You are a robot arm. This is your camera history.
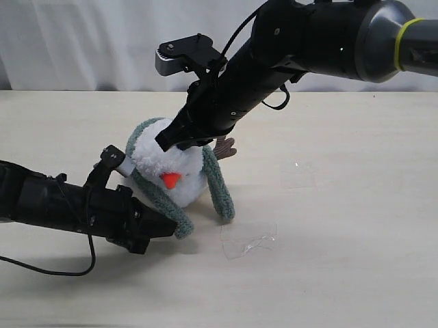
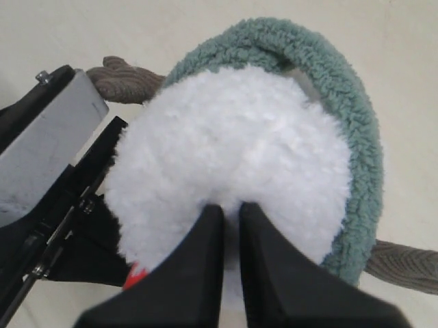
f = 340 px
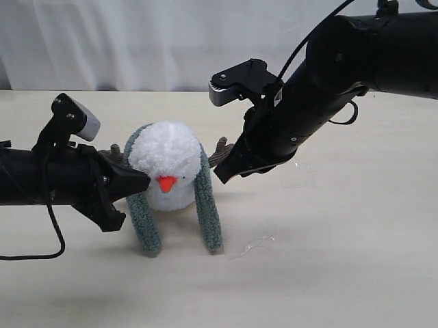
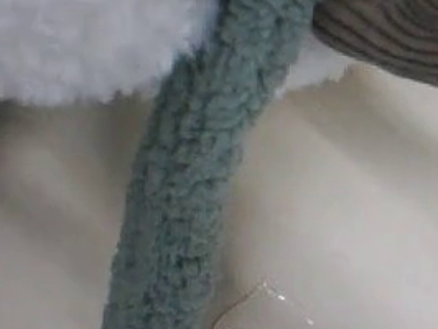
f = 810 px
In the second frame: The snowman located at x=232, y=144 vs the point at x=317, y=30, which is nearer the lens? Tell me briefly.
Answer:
the snowman located at x=232, y=144
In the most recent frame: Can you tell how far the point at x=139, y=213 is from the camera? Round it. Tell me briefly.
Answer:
I'd say 19 centimeters.
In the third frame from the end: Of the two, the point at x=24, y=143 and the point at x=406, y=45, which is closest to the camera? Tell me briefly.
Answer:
The nearer one is the point at x=24, y=143.
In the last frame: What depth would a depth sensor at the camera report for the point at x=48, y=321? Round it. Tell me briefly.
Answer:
About 27 centimeters from the camera.
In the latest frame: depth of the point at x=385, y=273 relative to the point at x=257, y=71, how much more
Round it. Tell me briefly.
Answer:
10 centimeters.
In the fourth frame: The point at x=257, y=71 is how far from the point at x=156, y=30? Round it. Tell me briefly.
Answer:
About 3 centimeters.
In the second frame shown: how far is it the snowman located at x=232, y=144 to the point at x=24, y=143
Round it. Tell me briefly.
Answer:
My estimate is 8 centimeters.
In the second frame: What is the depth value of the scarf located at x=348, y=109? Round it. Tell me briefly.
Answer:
The camera is 13 centimeters from the scarf located at x=348, y=109.
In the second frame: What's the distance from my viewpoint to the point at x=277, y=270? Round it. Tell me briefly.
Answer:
About 7 centimeters.
